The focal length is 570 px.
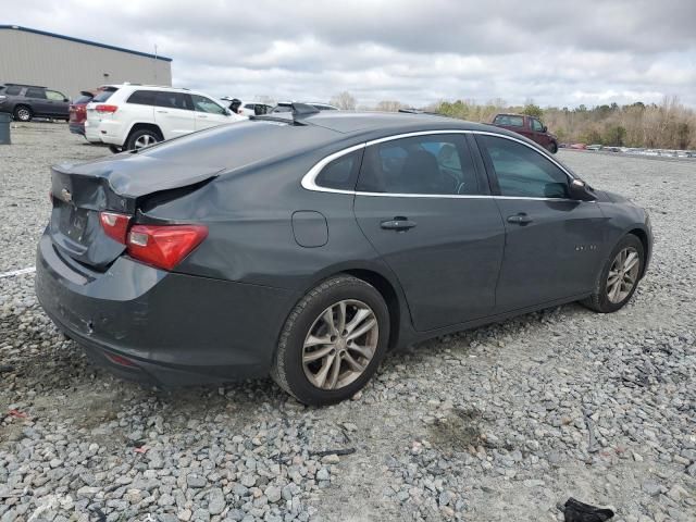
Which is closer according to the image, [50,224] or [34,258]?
[50,224]

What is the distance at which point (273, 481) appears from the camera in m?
2.56

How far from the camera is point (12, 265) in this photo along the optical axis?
17.4 feet

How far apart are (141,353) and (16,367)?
1313 mm

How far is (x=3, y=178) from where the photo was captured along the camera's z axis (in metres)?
10.4

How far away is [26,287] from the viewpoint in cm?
465

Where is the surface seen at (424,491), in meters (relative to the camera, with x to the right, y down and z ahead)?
(0.34, 1.03, 2.55)

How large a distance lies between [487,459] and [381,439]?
0.53 metres

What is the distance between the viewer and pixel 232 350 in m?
2.75

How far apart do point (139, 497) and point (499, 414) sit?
6.29 ft

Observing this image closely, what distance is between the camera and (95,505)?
2334 millimetres

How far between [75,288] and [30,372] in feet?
3.13

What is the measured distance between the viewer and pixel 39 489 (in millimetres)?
2393

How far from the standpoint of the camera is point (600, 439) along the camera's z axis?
119 inches

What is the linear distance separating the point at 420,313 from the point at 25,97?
29902mm

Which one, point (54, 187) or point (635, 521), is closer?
point (635, 521)

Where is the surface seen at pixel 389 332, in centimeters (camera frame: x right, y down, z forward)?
(25, 42, 338)

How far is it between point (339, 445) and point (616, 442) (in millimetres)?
1468

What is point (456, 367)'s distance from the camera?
3.74 metres

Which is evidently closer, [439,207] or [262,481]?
[262,481]

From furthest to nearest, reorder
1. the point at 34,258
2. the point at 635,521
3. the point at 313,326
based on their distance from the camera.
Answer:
the point at 34,258, the point at 313,326, the point at 635,521

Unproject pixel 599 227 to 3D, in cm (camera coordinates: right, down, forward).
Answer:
(197, -26, 445)

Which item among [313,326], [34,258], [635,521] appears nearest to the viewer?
[635,521]
